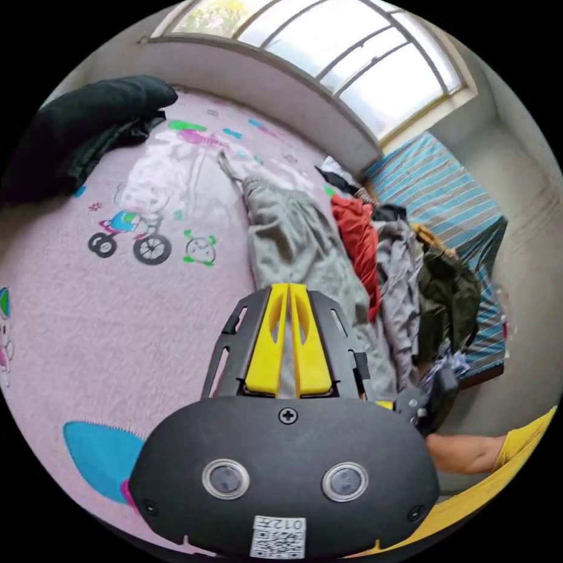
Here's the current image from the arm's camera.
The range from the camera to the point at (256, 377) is 64mm.
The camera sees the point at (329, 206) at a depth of 655mm.
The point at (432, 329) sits 422mm from the camera.
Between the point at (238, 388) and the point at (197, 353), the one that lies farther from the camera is the point at (197, 353).
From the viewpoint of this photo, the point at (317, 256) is 400mm away.
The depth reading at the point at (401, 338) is 431mm.
